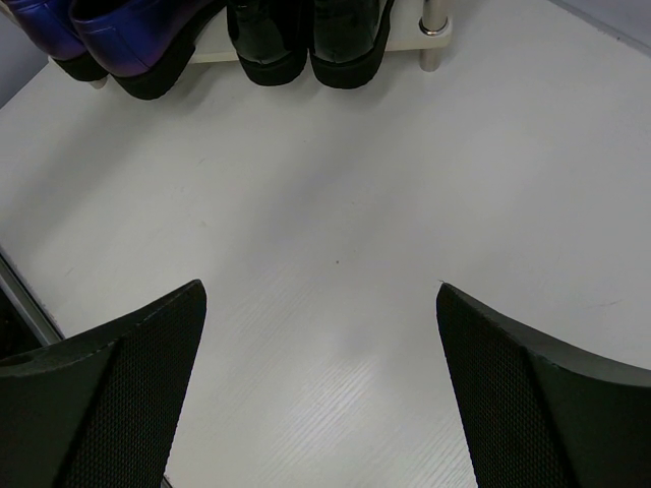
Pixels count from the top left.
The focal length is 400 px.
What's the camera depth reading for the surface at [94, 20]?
37.0 cm.
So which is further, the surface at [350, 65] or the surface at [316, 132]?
The surface at [316, 132].
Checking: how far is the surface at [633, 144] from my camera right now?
41.8 cm.
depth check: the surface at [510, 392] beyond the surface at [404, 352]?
No.
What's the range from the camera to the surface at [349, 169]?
46.7 cm.
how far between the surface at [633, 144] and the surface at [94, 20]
55.6 cm.
